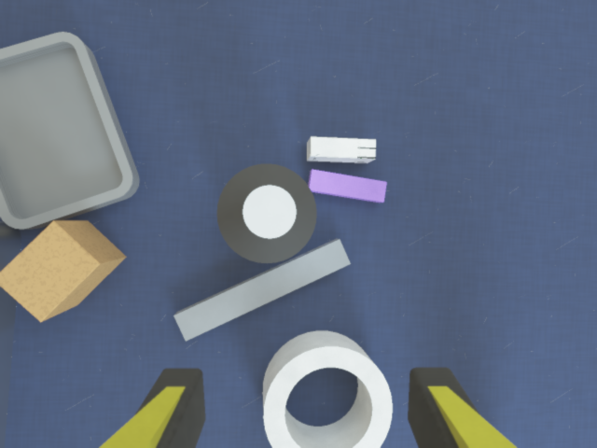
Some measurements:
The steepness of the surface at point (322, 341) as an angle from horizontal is 90°.
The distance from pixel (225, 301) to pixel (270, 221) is 6.3 inches.
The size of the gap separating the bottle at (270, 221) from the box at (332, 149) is 1.3 inches.
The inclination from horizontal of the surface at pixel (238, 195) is 55°.
